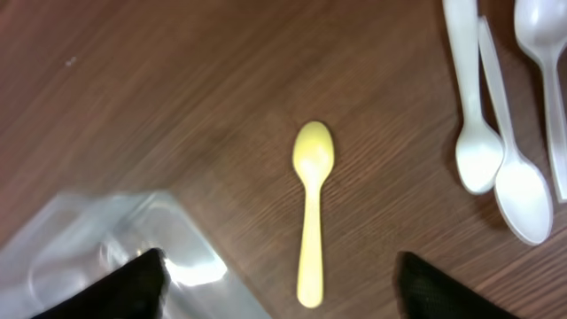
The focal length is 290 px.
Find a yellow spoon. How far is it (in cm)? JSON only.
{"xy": [314, 154], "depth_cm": 23.3}
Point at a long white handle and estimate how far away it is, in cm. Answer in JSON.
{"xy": [467, 78], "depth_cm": 21.6}
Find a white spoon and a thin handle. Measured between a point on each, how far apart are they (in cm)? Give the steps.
White spoon: at (520, 186), depth ≈ 20.8 cm
Thin handle: at (552, 91), depth ≈ 20.7 cm
Gap in the image plane ≈ 7.2 cm
Depth gap = 20.8 − 20.7 = 0.1 cm
Straight-line distance = √(gap in the image plane² + depth gap²) = √(7.2² + 0.1²) = 7.2 cm
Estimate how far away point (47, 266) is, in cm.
30.8
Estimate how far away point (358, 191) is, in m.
0.240
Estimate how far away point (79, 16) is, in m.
0.286
